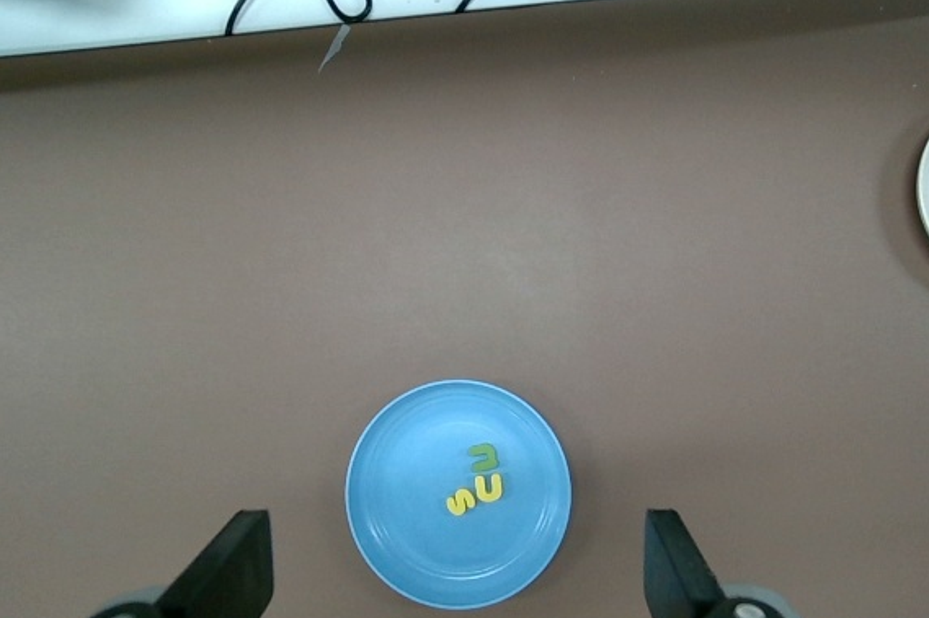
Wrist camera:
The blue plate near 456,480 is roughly 19.8 centimetres across.
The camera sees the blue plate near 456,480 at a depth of 57.3 centimetres.
